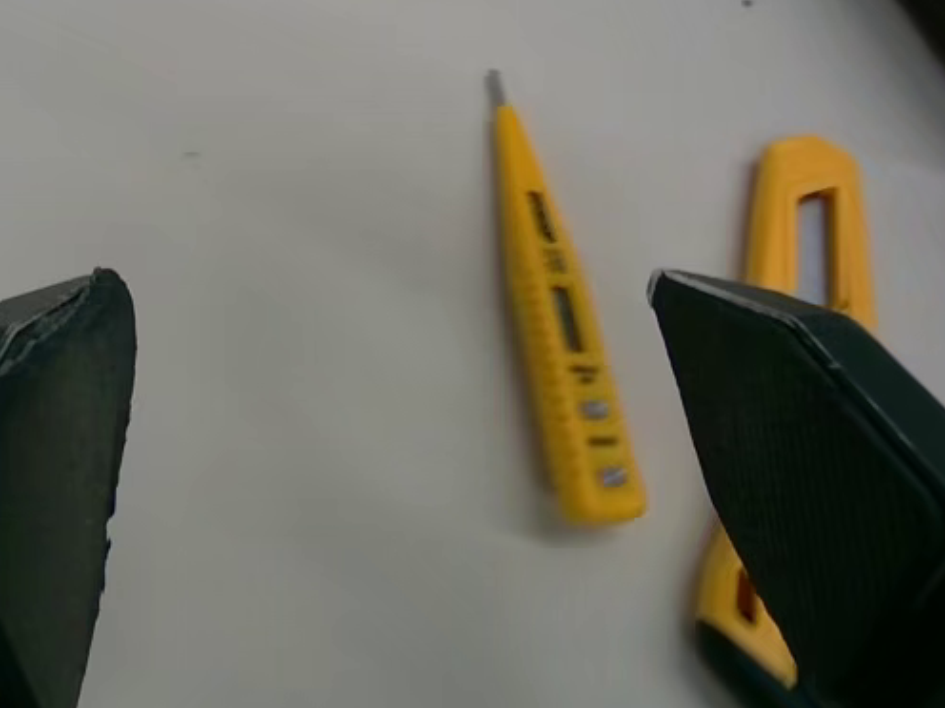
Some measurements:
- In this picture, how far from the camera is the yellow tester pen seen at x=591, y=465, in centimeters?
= 14.9
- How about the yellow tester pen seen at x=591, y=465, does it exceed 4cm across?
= no
